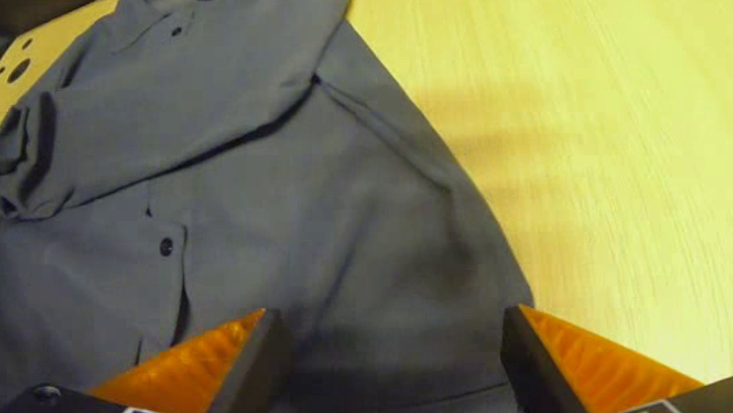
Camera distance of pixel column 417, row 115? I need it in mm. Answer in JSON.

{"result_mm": 262}

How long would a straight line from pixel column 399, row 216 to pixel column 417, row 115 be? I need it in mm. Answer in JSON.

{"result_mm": 73}

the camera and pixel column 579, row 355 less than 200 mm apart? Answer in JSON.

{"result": true}

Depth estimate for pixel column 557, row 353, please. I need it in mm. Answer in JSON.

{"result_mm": 112}

